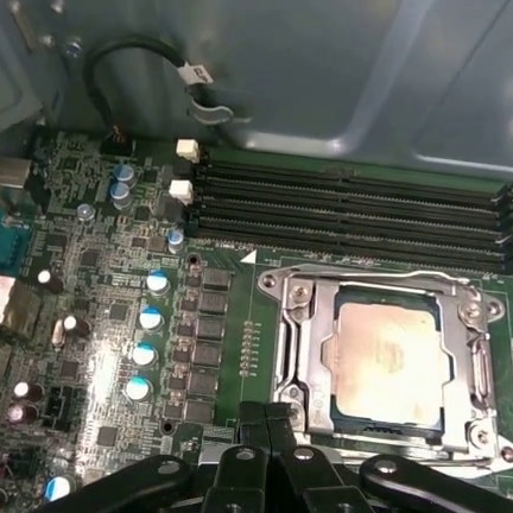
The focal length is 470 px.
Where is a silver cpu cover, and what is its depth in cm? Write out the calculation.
Pixel: (385, 365)
Edge pixels: (276, 366), (492, 376)
Apparent span = sqrt((492 - 276)^2 + (376 - 366)^2) = 216 px
Physical span: about 8.2 cm
Distance from the camera = focal length * physical span / apparent span = 470 * 8.2 / 216 = 17.8 cm
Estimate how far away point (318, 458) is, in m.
0.11
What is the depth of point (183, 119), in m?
0.21
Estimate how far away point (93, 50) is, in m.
0.17
